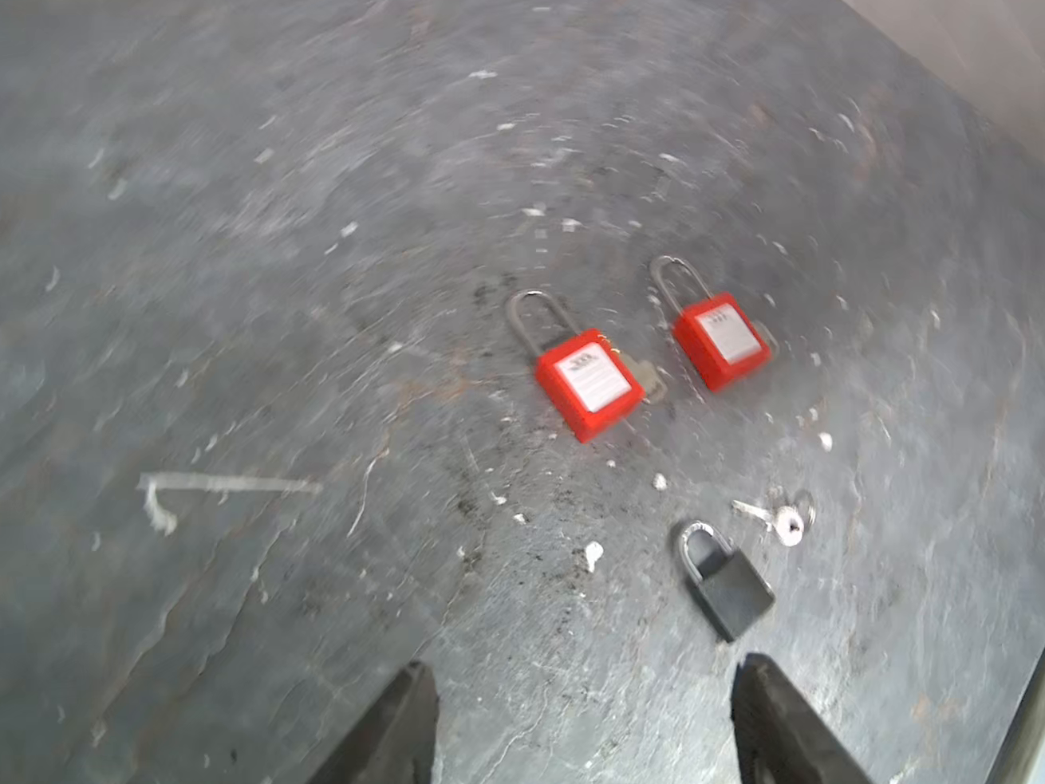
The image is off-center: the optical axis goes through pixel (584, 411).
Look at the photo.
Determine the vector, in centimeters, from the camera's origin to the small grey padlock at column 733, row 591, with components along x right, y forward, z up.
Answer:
(6.9, 25.2, -8.7)
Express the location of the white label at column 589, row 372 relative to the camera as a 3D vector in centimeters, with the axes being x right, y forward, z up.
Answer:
(0.2, 27.8, 1.0)
